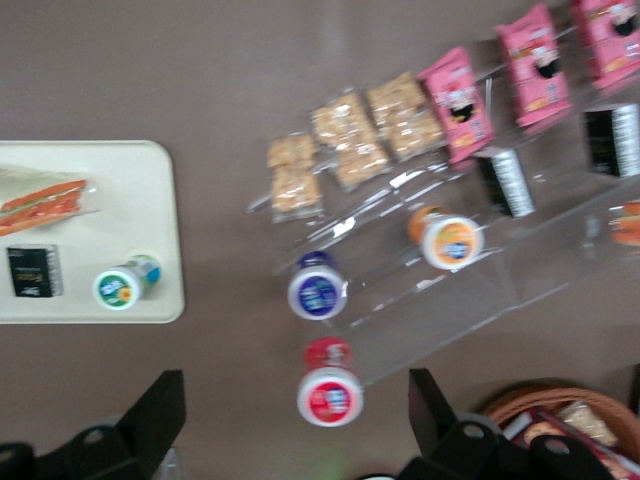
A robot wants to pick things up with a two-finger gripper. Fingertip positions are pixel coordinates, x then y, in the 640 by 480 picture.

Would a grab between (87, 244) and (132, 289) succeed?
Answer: No

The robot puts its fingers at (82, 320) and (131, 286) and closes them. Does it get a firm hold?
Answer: No

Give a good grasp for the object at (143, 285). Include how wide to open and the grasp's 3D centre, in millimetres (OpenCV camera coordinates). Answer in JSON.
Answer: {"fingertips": [[107, 261], [144, 304]], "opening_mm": 73, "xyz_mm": [-261, 56, 505]}

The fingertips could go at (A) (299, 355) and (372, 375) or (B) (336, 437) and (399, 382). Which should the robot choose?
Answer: A

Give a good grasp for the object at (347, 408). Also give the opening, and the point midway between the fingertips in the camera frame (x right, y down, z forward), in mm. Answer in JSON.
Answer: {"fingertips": [[290, 385], [369, 381]], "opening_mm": 79, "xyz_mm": [5, 142, 384]}

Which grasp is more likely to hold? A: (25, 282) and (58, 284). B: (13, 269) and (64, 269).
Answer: B

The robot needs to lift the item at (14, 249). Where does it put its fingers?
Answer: [[55, 240], [58, 298]]

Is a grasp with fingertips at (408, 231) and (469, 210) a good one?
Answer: Yes

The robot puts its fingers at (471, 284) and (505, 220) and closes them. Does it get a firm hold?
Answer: No

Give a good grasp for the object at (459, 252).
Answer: [[421, 265], [466, 207]]

